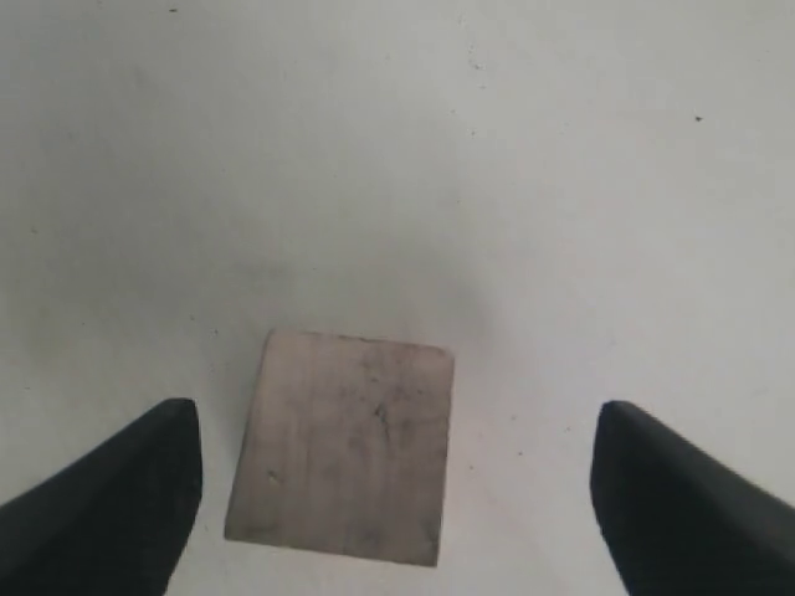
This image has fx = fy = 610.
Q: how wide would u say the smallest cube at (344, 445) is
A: 1.5 in.
